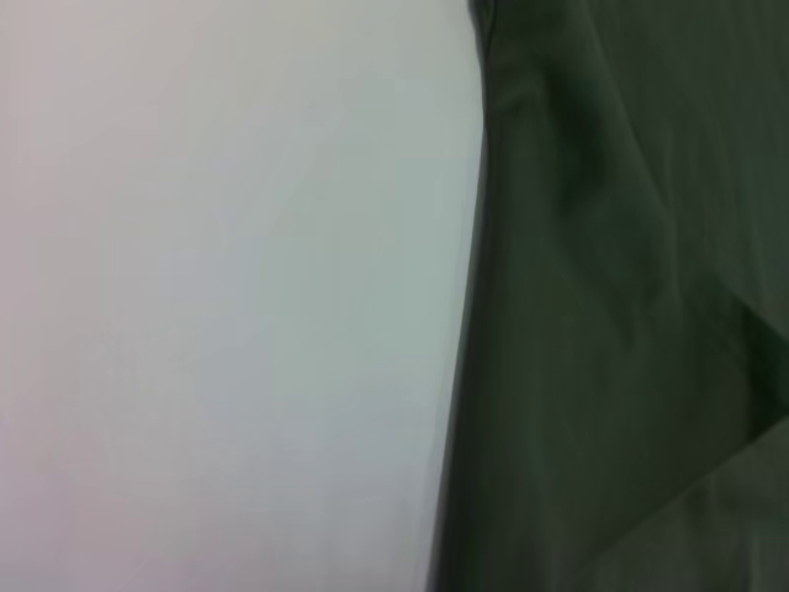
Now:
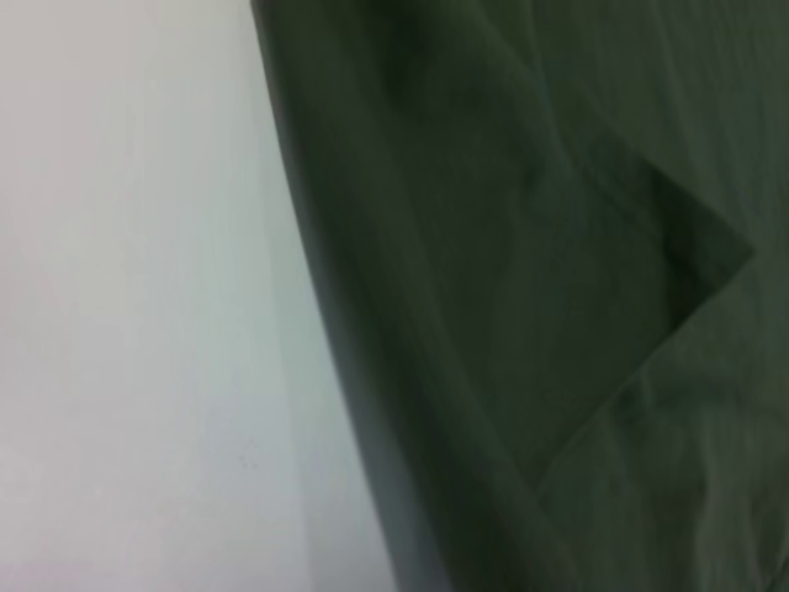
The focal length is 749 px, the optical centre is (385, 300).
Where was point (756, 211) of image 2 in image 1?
out of view
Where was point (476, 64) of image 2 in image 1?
[626, 198]
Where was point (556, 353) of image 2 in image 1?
[653, 439]
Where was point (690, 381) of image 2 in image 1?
[747, 493]
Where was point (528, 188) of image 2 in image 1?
[648, 301]
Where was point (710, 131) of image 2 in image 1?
[783, 287]
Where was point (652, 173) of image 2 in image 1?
[742, 310]
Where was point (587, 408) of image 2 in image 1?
[670, 492]
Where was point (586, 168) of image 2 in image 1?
[691, 295]
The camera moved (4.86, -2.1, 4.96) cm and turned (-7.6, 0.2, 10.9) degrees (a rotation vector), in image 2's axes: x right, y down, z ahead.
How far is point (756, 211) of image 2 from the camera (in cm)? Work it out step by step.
Match in image 1: out of view, so can't triangulate
Depth ≈ 32.8 cm
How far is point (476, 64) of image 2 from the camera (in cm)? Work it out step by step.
Match in image 1: (626, 198)
Lens distortion: small
Corrected for the turn = (626, 198) rotated by (7.6, -0.2, -10.9) degrees = (597, 50)
Parallax in x = 597 - 476 = 121 px
Pixels from centre = 597 - 385 = 212 px
Depth = (focal length * move right - pixels from centre * move ahead) / parallax = (749 * 4.86 - 212 * 4.96) / 121 = (3640.14 - 1051.52) / 121 = 2588.62 / 121 = 21.4 cm
